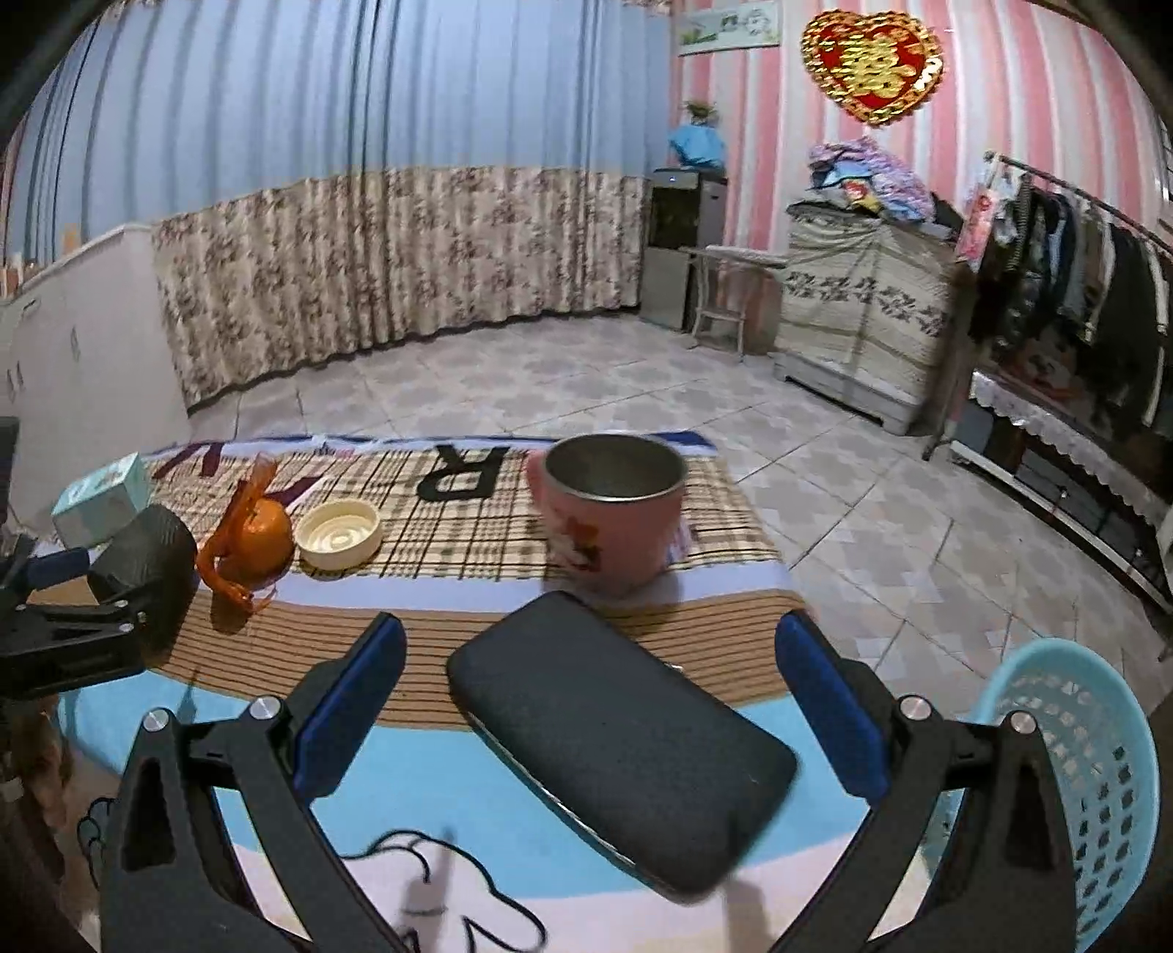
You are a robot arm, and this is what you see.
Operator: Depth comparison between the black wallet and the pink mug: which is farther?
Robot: The pink mug.
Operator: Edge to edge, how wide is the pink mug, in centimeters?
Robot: ~7.5 cm.
